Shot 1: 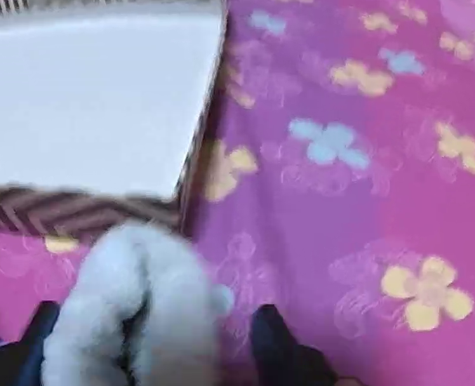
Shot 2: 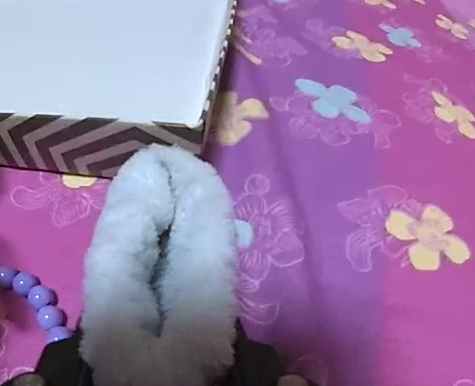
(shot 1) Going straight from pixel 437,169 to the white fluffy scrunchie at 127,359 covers 0.188m.
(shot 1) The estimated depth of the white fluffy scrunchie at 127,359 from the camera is 0.095m.
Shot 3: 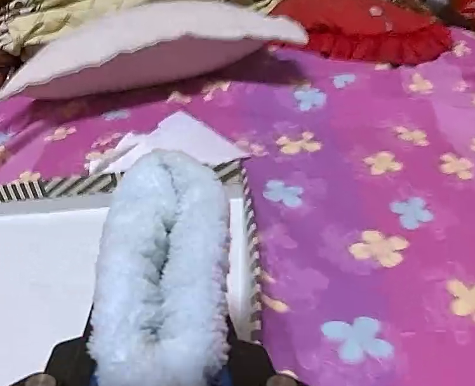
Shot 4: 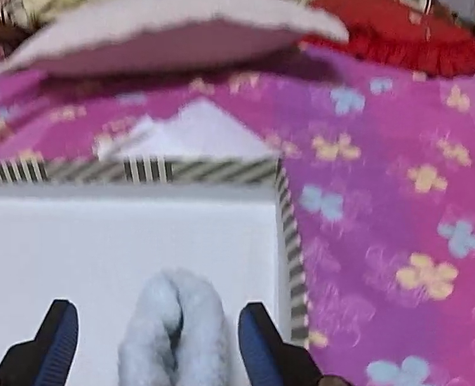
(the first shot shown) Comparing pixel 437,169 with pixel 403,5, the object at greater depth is pixel 403,5.
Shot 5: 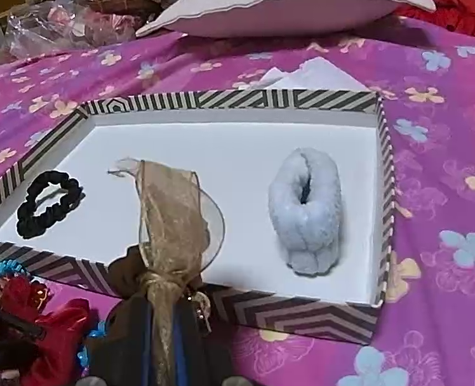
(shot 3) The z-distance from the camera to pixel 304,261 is 0.271m.
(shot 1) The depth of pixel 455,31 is 0.338m.
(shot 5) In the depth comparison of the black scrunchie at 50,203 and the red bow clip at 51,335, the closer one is the red bow clip.
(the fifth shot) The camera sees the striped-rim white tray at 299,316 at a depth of 0.186m.
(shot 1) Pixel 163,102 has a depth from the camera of 0.220m.
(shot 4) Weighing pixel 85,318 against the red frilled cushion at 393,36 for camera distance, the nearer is pixel 85,318.
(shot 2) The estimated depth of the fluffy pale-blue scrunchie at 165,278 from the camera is 0.092m.
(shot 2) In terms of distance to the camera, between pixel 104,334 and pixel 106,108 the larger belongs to pixel 106,108.
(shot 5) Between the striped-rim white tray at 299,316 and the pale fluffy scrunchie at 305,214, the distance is 0.053m.
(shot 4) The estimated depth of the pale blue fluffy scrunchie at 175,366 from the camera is 0.139m.
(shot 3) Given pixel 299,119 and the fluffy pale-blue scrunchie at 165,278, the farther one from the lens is pixel 299,119.
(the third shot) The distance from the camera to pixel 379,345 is 0.213m.
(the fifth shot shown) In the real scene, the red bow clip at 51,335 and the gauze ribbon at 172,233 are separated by 0.118m, point to point.
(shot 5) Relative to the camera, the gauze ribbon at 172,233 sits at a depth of 0.141m.
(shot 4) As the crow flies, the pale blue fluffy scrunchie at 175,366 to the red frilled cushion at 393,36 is 0.558m.
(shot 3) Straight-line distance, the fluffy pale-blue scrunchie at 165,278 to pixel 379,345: 0.176m.
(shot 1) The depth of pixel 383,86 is 0.250m.
